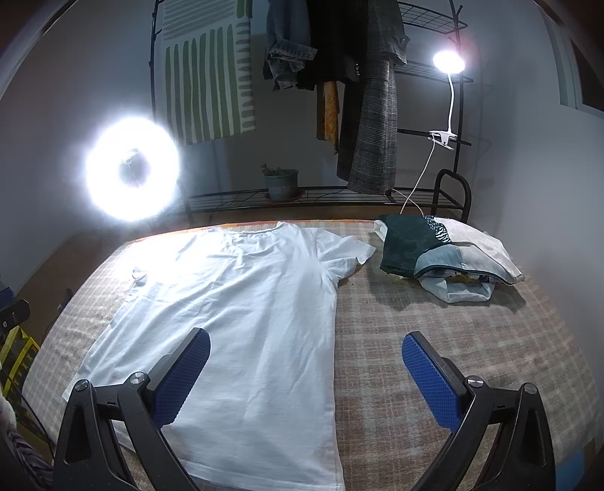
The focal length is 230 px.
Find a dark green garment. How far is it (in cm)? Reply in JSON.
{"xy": [412, 236], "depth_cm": 41.1}
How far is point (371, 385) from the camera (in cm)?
23.8
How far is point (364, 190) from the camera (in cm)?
75.1
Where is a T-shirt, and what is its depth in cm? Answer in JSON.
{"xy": [255, 423], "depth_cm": 19.8}
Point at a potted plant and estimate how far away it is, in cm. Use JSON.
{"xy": [282, 181], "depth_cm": 94.2}
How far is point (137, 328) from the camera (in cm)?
31.1
